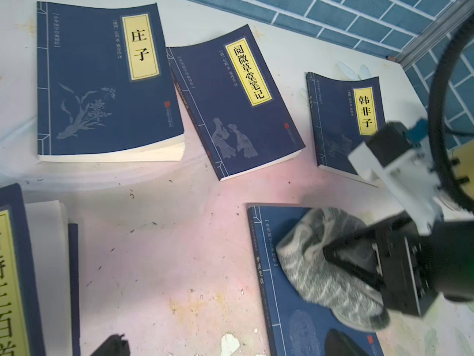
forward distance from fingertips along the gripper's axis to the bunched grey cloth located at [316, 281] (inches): 5
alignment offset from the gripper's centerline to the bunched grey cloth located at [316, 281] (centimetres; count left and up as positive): -9, -10
